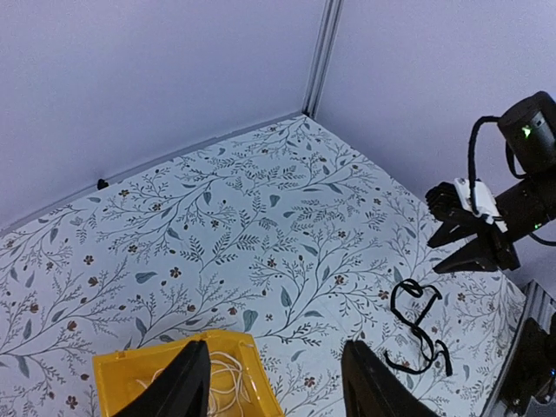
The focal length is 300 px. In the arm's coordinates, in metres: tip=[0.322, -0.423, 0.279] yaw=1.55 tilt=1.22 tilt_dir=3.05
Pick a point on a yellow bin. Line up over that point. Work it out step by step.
Yellow bin: at (122, 373)
Going straight down, the gripper lands at: (236, 408)
Error right in the image ≈ -0.123 m
Error up in the image ≈ 0.017 m
Image right, in the arm's axes = (cos(yaw), sin(yaw)) = (cos(1.55), sin(1.55)) = (0.021, 1.000)
Image up, in the arm's axes = (-sin(yaw), cos(yaw)) = (-1.000, 0.021)
Move = error right × image right + error up × image up = -0.123 × (0.021, 1.000) + 0.017 × (-1.000, 0.021) = (-0.020, -0.123) m
New position = tip + move = (0.322, -0.423) + (-0.020, -0.123) = (0.302, -0.546) m
Distance to move = √((-0.020)² + (-0.123)²) = 0.125 m
Lined up already (within 0.02 m)? 0.125 ≥ 0.02, so no
